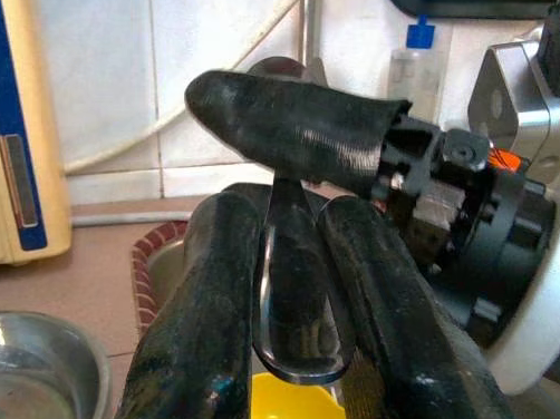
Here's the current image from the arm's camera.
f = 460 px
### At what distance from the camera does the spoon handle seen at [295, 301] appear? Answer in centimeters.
Approximately 8.5 centimeters.

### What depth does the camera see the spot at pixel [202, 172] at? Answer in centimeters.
About 53.2 centimeters from the camera.

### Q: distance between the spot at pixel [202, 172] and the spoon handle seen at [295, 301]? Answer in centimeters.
Estimated: 46.0 centimeters.

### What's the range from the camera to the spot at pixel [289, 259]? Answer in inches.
Estimated at 3.7 inches.

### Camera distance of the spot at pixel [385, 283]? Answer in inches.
Estimated at 2.8 inches.

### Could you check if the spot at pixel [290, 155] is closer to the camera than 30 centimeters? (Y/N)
Y

